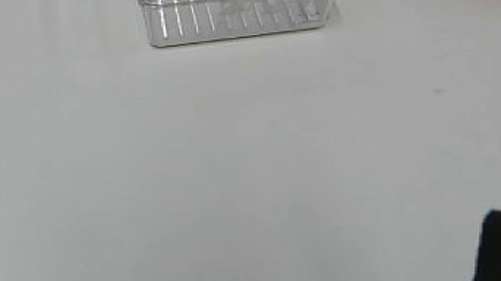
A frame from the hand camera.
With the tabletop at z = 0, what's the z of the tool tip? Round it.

9 in.

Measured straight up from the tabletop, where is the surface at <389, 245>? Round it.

0 in.

